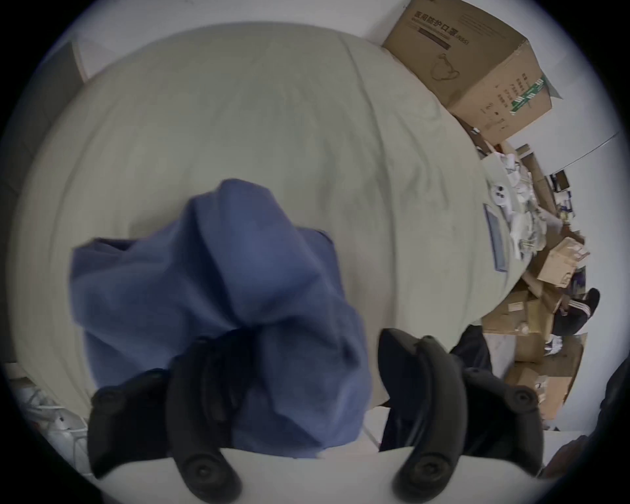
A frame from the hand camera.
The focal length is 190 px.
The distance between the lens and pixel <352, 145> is 21 cm.
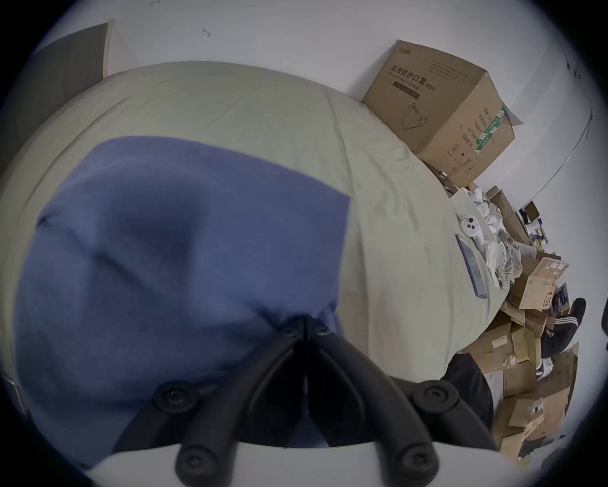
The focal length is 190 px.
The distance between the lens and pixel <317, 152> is 26 cm.
